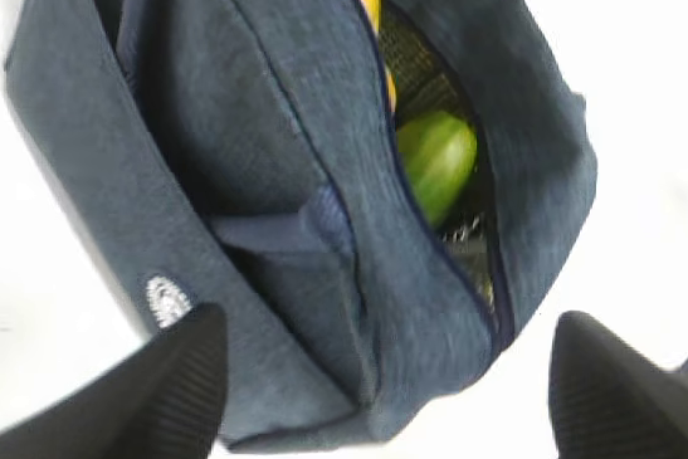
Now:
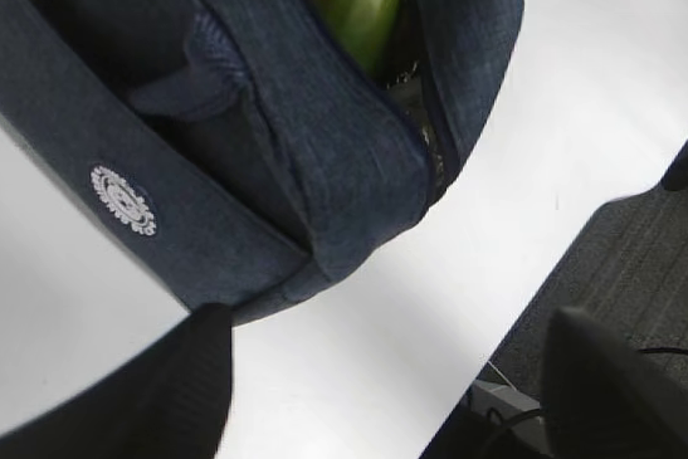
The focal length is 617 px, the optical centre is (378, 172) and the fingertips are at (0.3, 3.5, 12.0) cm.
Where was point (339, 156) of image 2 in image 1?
[417, 333]
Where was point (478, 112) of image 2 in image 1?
[540, 289]
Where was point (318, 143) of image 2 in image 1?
[401, 320]
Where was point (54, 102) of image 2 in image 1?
[133, 209]
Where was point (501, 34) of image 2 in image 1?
[571, 221]
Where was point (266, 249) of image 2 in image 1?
[310, 394]
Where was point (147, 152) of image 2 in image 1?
[216, 279]
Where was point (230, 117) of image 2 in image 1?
[321, 276]
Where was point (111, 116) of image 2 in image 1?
[191, 238]
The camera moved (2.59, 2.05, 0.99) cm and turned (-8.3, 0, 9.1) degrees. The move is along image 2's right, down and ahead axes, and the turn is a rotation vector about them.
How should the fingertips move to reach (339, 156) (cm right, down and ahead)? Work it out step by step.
Match in image 1: (417, 333)
Lens distortion: small
Corrected for the turn = (417, 333) rotated by (8.3, 0, -9.1) degrees = (433, 233)
Shift in x = 433 − 339 = 94 px
Pixels from centre = 433 − 378 = 55 px
Depth = (focal length × move right − pixels from centre × move ahead) / shift = (617 × 2.59 − 55 × 0.99) / 94 = (1598.03 − 54.45) / 94 = 1543.58 / 94 = 16.4 cm
Right of the camera = (x − centre x) × depth / focal length = (339 − 378) × 16.4 / 617 = -1.0 cm
Down from the camera = (y − centre y) × depth / focal length = (156 − 172) × 16.4 / 617 = -0.4 cm
From the fingertips = (right, down, depth) − fingertips = (-1.0, -0.4, 16.4) − (0.3, 3.5, 12.0) = (-1.3, -3.9, 4.4) cm
Would the fingertips close on that exact spot? no
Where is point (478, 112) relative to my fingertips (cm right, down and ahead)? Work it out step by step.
Match in image 1: (540, 289)
Lens distortion: small
Corrected for the turn = (540, 289) rotated by (8.3, 0, -9.1) degrees = (547, 172)
Shift in x = 547 − 478 = 69 px
Pixels from centre = 547 − 378 = 169 px
Depth = (focal length × move right − pixels from centre × move ahead) / shift = (617 × 2.59 − 169 × 0.99) / 69 = (1598.03 − 167.31) / 69 = 1430.72 / 69 = 20.7 cm
Right of the camera = (x − centre x) × depth / focal length = (478 − 378) × 20.7 / 617 = 3.4 cm
Down from the camera = (y − centre y) × depth / focal length = (112 − 172) × 20.7 / 617 = -2.0 cm
From the fingertips = (right, down, depth) − fingertips = (3.4, -2.0, 20.7) − (0.3, 3.5, 12.0) = (3.1, -5.5, 8.7) cm
Would the fingertips close on that exact spot? no
